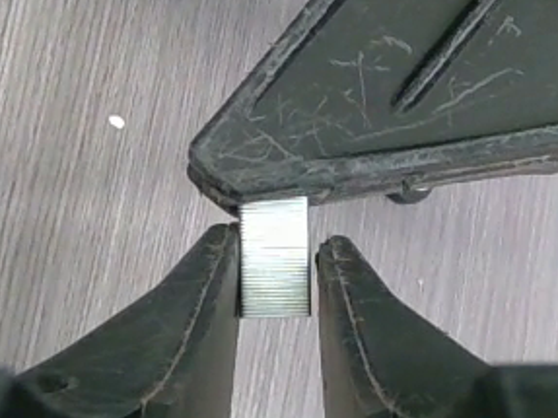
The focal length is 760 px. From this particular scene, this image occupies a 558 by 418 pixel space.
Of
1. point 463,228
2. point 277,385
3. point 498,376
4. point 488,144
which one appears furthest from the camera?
point 463,228

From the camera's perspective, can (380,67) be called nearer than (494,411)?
No

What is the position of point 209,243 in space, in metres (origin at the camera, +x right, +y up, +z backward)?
(-0.012, -0.006, -0.137)

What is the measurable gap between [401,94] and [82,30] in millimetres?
147

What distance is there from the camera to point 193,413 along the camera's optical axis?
3.32 inches

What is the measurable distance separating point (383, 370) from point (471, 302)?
32.6 cm

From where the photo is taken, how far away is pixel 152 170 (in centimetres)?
26.6

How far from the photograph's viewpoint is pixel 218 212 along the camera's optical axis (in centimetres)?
28.6

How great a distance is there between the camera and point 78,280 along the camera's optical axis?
0.251m

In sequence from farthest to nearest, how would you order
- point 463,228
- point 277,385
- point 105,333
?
1. point 463,228
2. point 277,385
3. point 105,333

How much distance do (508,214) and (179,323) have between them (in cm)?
34.2

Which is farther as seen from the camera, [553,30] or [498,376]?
[553,30]

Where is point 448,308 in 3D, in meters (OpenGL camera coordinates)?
(0.084, -0.049, -0.381)

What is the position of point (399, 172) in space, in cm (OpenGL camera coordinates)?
(2.1, 0.7, -13.2)

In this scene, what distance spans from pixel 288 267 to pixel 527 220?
31.8 centimetres

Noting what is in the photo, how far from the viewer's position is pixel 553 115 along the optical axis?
0.132 meters

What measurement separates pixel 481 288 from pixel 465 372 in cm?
32.9

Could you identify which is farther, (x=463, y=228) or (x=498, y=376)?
(x=463, y=228)

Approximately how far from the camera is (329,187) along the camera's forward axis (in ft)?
0.435

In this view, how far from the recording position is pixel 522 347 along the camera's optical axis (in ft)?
1.401

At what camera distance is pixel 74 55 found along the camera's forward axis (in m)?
0.244

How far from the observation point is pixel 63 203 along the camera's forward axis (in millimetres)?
246

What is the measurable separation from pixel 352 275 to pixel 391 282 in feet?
0.784
